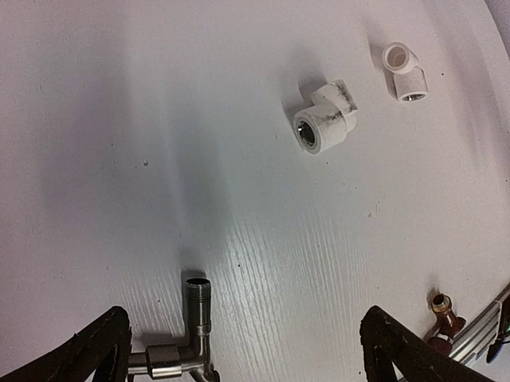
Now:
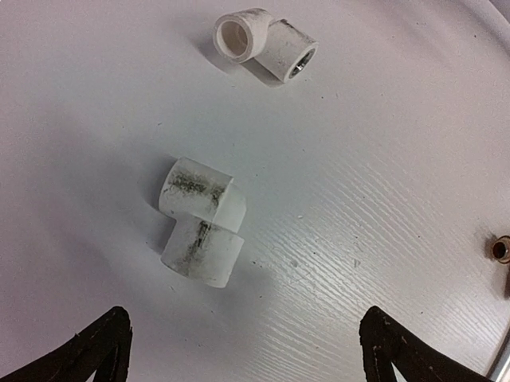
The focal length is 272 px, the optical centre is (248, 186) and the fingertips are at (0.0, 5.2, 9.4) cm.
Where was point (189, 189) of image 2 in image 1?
[342, 94]
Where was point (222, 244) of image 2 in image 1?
[340, 129]
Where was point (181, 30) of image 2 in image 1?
[367, 28]
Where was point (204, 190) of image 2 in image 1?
[348, 101]
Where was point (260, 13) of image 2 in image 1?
[415, 58]
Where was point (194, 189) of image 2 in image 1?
[345, 96]
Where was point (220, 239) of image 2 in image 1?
[341, 126]
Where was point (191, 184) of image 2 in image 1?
[345, 93]
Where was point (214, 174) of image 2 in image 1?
[354, 100]
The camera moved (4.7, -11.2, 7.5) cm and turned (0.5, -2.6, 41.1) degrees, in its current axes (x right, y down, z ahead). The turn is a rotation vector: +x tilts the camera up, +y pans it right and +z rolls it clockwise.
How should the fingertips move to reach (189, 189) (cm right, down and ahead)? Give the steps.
Same point in image 1: (342, 94)
Lens distortion: too large to triangulate
Depth ≈ 13.1 cm
Right of the camera = (x - centre x) · depth / focal length = (189 - 248) · 13.1 / 272 = -2.8 cm
Down from the camera = (y - centre y) · depth / focal length = (189 - 186) · 13.1 / 272 = 0.1 cm
Offset = (right, down, depth) - fingertips = (-2.8, 0.1, 13.1) - (0.0, 5.2, 9.4) = (-2.8, -5.1, 3.7) cm
Between the fingers? no
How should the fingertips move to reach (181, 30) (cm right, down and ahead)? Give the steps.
Same point in image 1: (367, 28)
Lens distortion: too large to triangulate
Depth ≈ 18.4 cm
Right of the camera ≈ -5.2 cm
Down from the camera ≈ -12.2 cm
Offset = (right, down, depth) - fingertips = (-5.2, -12.2, 18.4) - (0.0, 5.2, 9.4) = (-5.2, -17.4, 9.0) cm
Between the fingers? no
